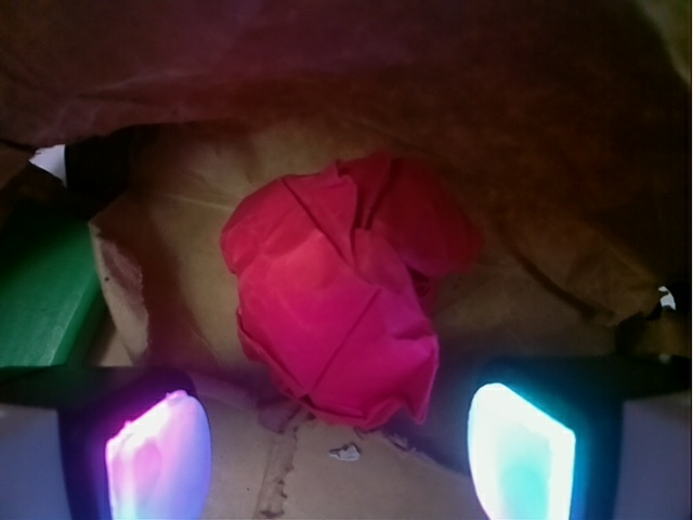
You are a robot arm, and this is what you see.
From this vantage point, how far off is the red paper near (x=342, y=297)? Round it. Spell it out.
six centimetres
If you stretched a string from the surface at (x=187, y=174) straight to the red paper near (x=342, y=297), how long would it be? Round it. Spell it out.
seven centimetres
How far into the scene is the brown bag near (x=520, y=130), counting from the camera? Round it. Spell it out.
nine centimetres
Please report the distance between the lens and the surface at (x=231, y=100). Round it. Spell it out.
eight centimetres
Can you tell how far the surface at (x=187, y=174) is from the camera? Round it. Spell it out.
eleven centimetres
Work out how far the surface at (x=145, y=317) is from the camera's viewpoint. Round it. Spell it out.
eight centimetres
